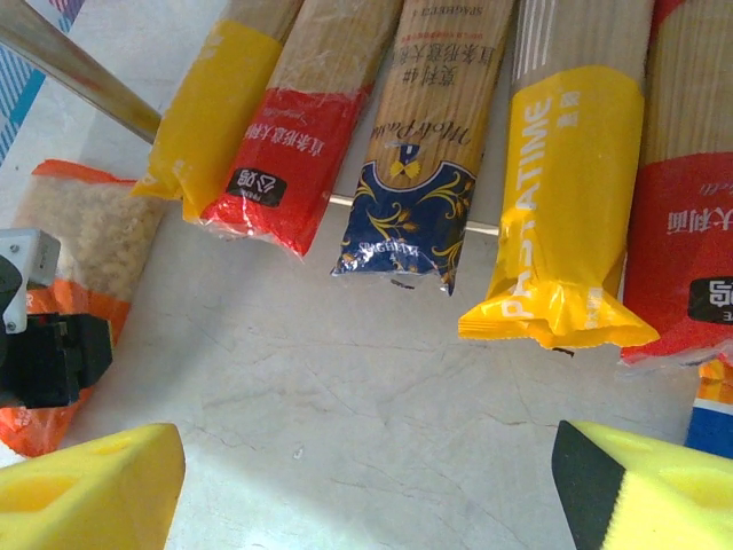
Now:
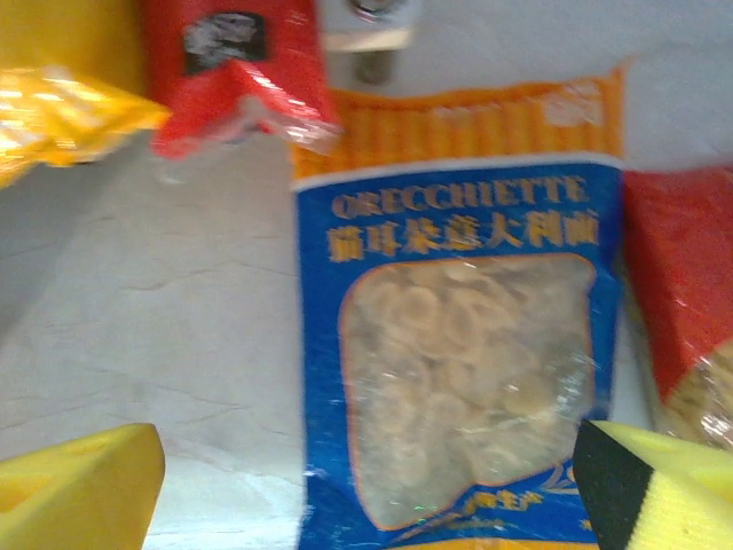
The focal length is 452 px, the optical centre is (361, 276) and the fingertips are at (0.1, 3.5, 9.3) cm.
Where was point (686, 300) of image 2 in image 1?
out of view
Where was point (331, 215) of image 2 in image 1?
out of view
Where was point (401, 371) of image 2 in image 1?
out of view
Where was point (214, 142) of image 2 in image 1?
[672, 361]
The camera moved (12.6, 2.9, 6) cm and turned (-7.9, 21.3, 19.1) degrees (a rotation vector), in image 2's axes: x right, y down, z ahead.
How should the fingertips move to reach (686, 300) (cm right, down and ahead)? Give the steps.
Match in image 1: out of view, so can't triangulate
Depth ≈ 21.5 cm
Right of the camera ≈ 15.7 cm
Down from the camera ≈ 1.2 cm
From the fingertips = (right, down, depth) - fingertips = (15.7, 1.2, 21.5) - (0.1, 3.5, 9.3) = (15.6, -2.3, 12.2) cm
Is that point where the fingertips would close? no
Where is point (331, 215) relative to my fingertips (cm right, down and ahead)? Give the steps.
Match in image 1: out of view, so can't triangulate
Depth ≈ 22.1 cm
Right of the camera = (x - centre x) · depth / focal length = (331 - 361) · 22.1 / 452 = -1.5 cm
Down from the camera = (y - centre y) · depth / focal length = (215 - 276) · 22.1 / 452 = -3.0 cm
From the fingertips = (right, down, depth) - fingertips = (-1.5, -3.0, 22.1) - (0.1, 3.5, 9.3) = (-1.6, -6.5, 12.8) cm
Is that point where the fingertips would close? no
